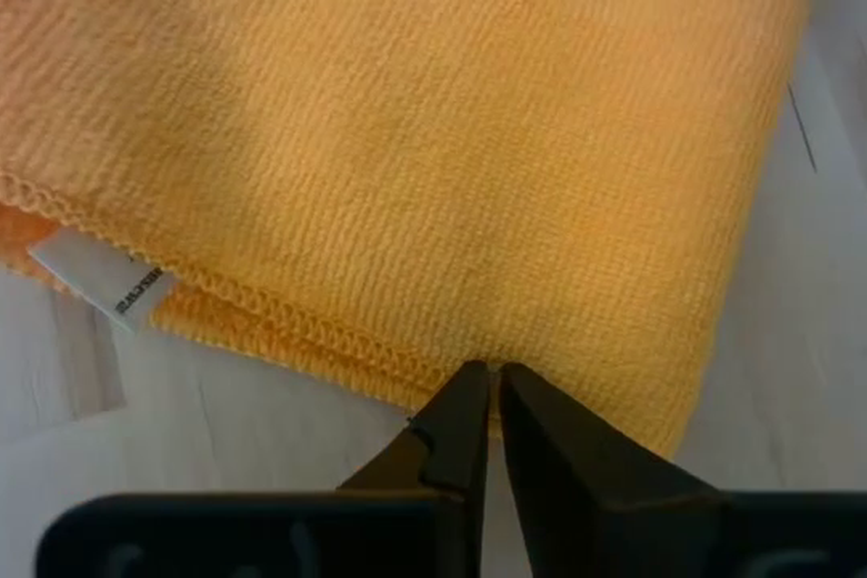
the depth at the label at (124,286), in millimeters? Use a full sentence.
In camera coordinates, the label at (124,286) has a depth of 102mm.
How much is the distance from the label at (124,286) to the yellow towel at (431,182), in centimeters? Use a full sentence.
The direct distance between the label at (124,286) and the yellow towel at (431,182) works out to 6cm.
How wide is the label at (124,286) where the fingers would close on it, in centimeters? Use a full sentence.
Width-wise, the label at (124,286) comes in at 1cm.
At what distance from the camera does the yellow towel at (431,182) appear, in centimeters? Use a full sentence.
The range from the camera to the yellow towel at (431,182) is 11cm.
